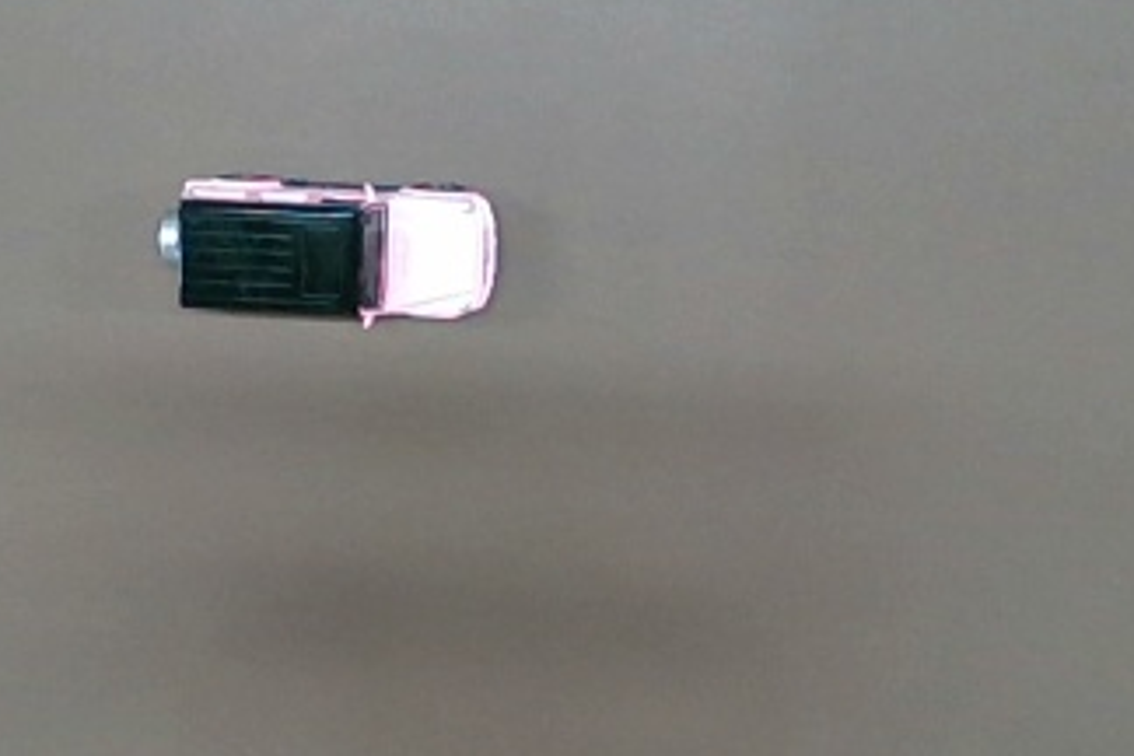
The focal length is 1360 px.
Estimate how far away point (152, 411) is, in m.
0.589
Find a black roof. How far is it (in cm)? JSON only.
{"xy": [250, 257], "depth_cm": 52.2}
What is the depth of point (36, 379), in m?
0.587
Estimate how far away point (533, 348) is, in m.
0.575
